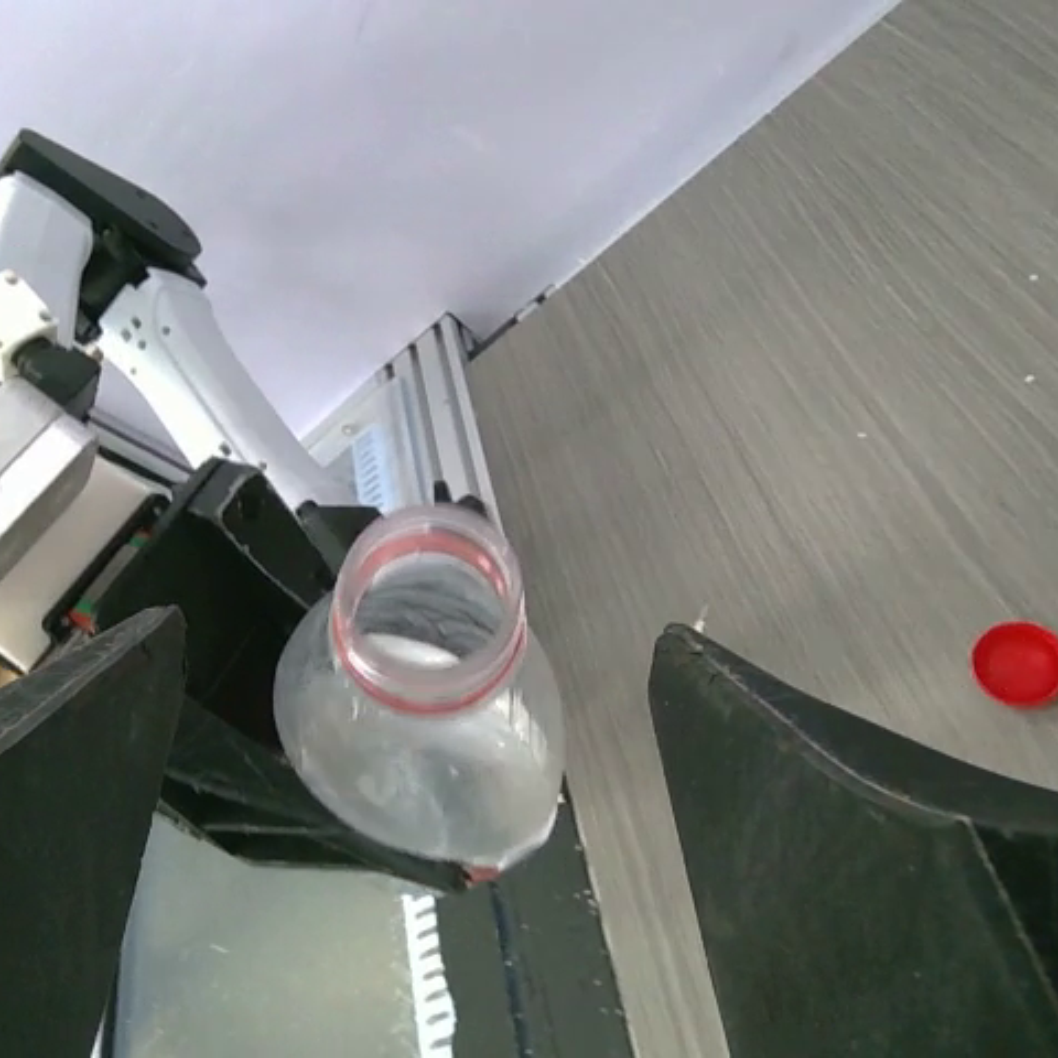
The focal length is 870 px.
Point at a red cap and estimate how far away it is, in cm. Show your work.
Location: (1021, 660)
Opposite edges: (1022, 622), (1022, 706)
Size in the image = 706 - 622 = 84 px
Actual size ≈ 3.3 cm
Depth = focal length * actual size / size in the image = 870 * 3.3 / 84 = 34.2 cm
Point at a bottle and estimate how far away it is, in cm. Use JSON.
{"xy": [417, 706], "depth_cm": 13.4}
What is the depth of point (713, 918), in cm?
11.2
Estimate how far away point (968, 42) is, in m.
0.483
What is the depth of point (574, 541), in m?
0.538
